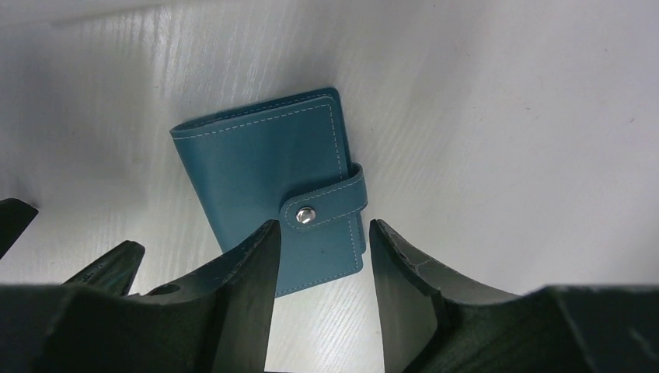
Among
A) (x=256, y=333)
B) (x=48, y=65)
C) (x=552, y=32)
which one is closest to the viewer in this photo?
(x=256, y=333)

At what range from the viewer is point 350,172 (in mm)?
172

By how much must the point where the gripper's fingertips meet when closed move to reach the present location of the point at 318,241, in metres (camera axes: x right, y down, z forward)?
(-0.004, 0.012, 0.032)

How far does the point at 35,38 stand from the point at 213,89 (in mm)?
68

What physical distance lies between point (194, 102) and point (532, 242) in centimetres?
23.9

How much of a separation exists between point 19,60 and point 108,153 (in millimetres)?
47

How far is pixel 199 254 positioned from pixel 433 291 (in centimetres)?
15.6

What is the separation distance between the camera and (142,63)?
0.466 feet

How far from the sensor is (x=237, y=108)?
0.516ft

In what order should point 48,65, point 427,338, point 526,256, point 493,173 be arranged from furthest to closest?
point 526,256
point 493,173
point 48,65
point 427,338

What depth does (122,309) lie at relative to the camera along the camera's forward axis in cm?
4.0

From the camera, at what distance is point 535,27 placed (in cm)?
16.7

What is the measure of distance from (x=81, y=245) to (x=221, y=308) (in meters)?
0.155

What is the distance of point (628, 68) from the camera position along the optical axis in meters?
0.188

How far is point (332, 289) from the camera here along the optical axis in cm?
22.5

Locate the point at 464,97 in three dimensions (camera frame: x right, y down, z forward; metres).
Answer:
(0.072, -0.048, 0.177)

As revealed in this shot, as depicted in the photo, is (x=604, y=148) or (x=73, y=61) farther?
(x=604, y=148)

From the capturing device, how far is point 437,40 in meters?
0.161

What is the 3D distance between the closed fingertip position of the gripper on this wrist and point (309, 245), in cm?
3.7

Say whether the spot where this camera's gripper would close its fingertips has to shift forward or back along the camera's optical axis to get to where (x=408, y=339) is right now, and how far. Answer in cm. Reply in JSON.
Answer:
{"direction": "back", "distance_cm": 7.2}

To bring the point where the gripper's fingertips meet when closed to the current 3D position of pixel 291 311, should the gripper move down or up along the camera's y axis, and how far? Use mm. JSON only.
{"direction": "down", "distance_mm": 68}

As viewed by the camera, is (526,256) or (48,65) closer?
(48,65)

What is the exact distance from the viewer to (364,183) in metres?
0.174

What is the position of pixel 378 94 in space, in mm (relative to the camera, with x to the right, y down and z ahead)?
(25, -47, 168)

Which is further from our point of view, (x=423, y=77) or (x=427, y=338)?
(x=423, y=77)

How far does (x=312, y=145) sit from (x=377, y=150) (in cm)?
4.3

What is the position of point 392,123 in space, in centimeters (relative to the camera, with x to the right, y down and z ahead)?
(3.4, -3.4, 17.6)
